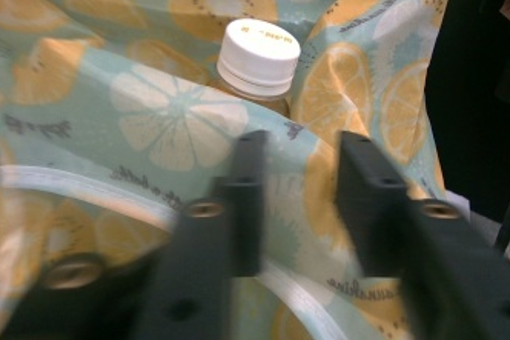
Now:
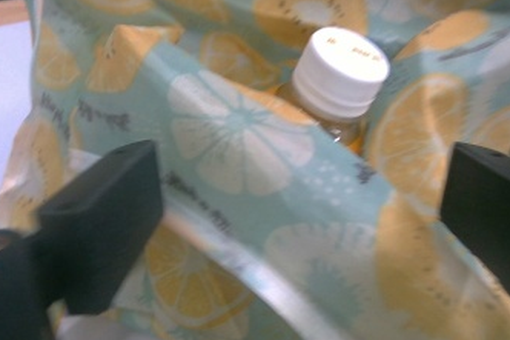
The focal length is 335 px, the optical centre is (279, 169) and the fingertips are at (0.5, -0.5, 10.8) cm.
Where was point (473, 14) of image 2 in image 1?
out of view
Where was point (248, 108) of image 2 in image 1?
[184, 92]
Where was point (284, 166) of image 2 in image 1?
[224, 138]
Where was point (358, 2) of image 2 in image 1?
out of view
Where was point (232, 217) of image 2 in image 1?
[184, 193]
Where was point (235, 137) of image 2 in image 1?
[180, 123]
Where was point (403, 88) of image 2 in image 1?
[313, 61]
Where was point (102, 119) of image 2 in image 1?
[36, 130]
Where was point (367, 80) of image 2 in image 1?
[282, 59]
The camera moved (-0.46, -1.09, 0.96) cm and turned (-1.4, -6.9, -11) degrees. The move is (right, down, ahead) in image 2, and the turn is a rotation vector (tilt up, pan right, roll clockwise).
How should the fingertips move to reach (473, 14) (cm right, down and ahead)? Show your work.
Match in image 1: out of view, so can't triangulate
Estimated depth ≈ 13.4 cm
Right of the camera ≈ 7.9 cm
Down from the camera ≈ -6.3 cm
Offset = (right, down, depth) − fingertips = (7.9, -6.3, 13.4) − (0.5, -0.5, 10.8) = (7.4, -5.8, 2.6) cm
If I closed now, would that point be between the fingertips? no
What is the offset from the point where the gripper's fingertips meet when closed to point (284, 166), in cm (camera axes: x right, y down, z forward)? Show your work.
Match in image 1: (224, 138)
Lens distortion: small
With the camera's turn undone = (224, 138) rotated by (1.4, 6.9, 11) degrees = (272, 124)
Disparity in y = 124 − 166 = -42 px
Pixels from centre = 124 − 169 = -45 px
Depth = (focal length × move down − pixels from centre × move ahead) / disparity = (335 × (-1.09) − (-45) × 0.96) / (-42) = (-365.15 − (-43.2)) / (-42) = -321.95 / (-42) = 7.7 cm
Right of the camera = (x − centre x) × depth / focal length = (284 − 279) × 7.7 / 335 = 0.1 cm
Down from the camera = (y − centre y) × depth / focal length = (166 − 169) × 7.7 / 335 = -0.1 cm
Offset = (right, down, depth) − fingertips = (0.1, -0.1, 7.7) − (0.5, -0.5, 10.8) = (-0.4, 0.4, -3.1) cm
If I closed now, would that point be between the fingertips? maybe
